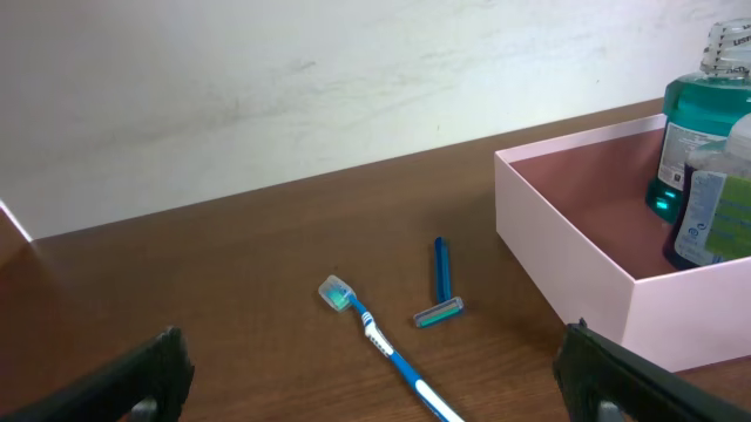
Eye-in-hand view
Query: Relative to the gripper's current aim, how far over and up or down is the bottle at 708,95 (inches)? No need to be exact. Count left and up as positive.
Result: (-10, 1)
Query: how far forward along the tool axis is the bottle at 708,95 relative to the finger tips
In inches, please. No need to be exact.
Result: 9
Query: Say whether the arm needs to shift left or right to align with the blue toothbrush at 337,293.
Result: left
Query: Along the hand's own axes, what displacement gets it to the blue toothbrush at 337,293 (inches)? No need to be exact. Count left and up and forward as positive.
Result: (1, -6, 8)
